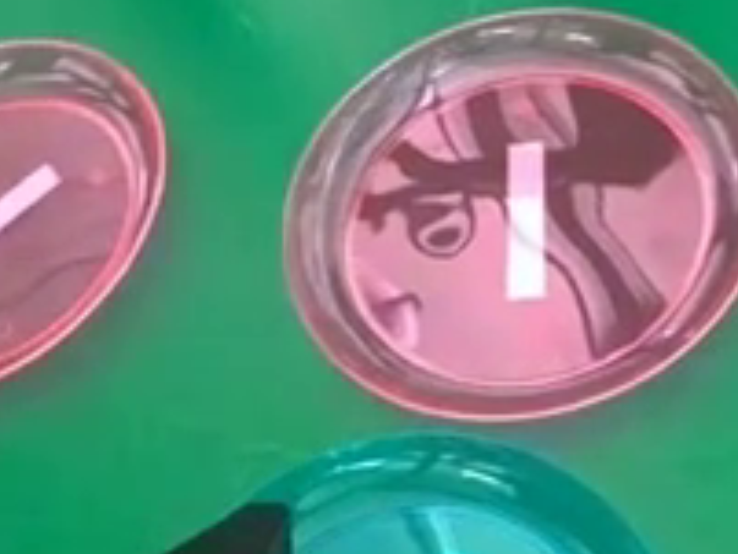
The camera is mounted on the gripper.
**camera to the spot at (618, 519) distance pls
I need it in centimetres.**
About 33 cm.

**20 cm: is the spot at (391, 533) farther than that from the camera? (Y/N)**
Y.

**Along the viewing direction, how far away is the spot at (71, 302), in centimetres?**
About 42 cm.

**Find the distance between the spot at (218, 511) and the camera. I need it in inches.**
About 14 in.

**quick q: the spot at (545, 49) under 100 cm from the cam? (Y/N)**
Y.

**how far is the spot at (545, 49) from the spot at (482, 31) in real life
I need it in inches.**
About 1 in.

